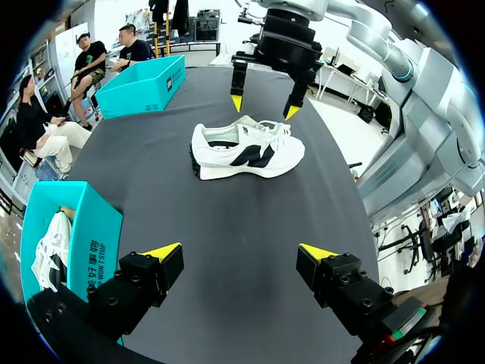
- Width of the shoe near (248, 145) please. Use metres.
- roughly 0.126 metres
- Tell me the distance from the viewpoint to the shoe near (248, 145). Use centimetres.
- roughly 31.6 centimetres
